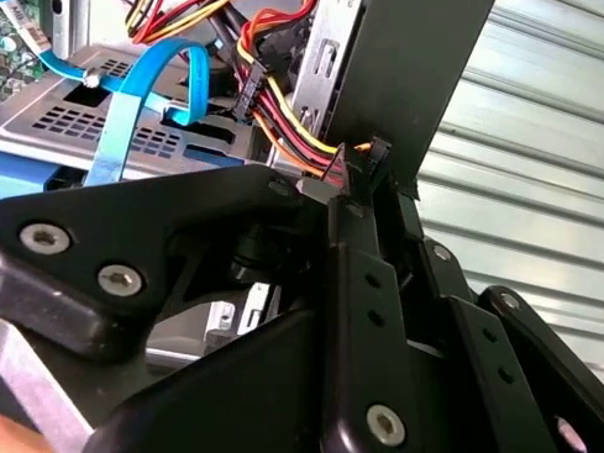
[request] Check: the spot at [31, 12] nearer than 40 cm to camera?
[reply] Yep.
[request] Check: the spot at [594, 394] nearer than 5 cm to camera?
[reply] Nope.
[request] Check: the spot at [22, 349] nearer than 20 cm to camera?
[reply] Yep.
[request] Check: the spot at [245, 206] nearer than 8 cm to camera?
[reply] Nope.
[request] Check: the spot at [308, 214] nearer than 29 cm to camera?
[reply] Yep.
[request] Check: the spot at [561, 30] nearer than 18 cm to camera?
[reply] Nope.
